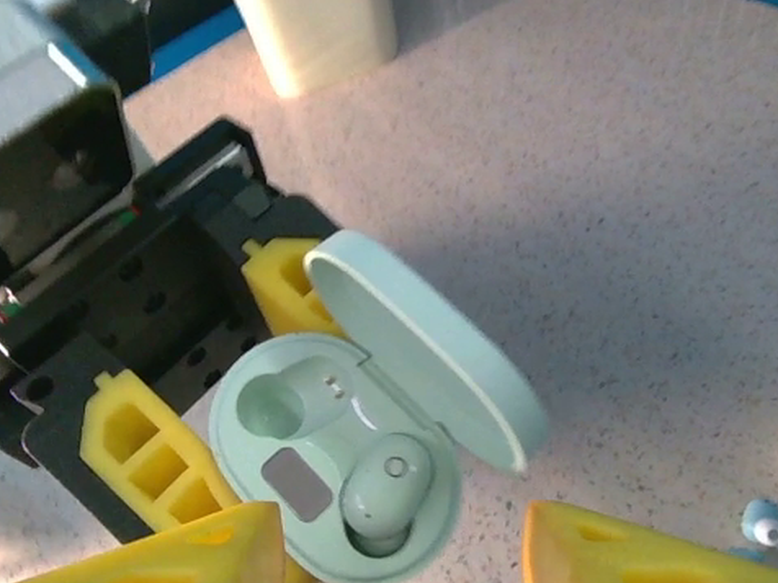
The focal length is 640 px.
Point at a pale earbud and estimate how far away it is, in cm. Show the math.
Position in the image: (388, 482)
Edges: (359, 549), (408, 437)
Size in the image = sqrt((408 - 359)**2 + (549 - 437)**2) = 122 px
Real size ~ 2.4 cm
Distance from the camera = focal length * real size / size in the image = 640 * 2.4 / 122 = 12.6 cm
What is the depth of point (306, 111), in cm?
55.4
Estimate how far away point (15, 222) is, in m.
0.11
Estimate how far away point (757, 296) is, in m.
0.37
